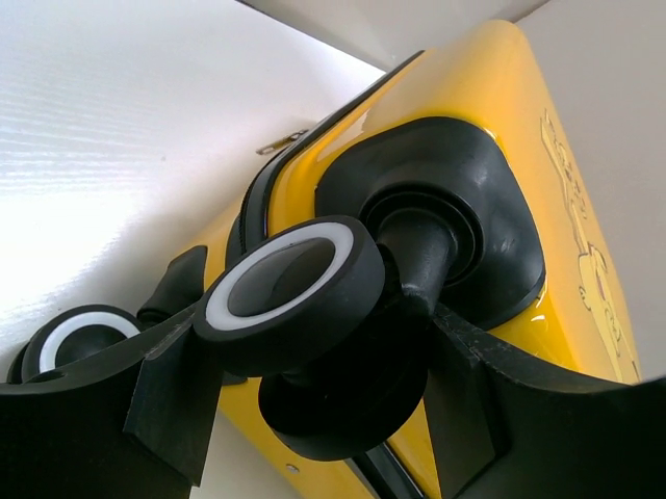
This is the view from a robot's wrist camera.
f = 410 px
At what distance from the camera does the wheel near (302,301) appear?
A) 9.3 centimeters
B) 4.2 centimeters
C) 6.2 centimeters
A)
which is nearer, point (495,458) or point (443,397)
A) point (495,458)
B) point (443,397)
A)
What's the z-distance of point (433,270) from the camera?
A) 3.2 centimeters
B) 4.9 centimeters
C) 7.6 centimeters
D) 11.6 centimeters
D)
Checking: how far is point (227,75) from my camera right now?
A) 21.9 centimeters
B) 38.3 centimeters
B)
